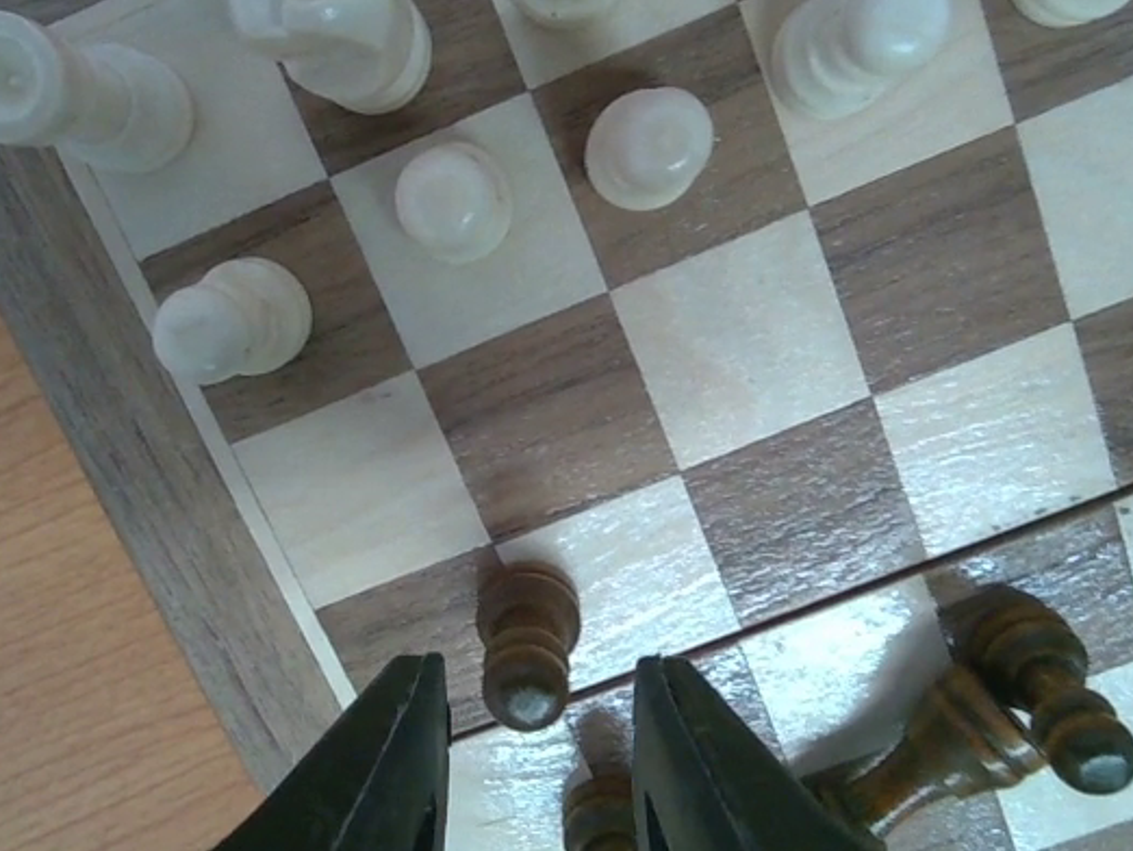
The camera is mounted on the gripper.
The cream square @ (x=995, y=439) sits 128 mm from the camera.
The span of the cream square @ (x=995, y=439) from edge to edge is 30 mm.
From the viewpoint of this photo, the board is 125 mm away.
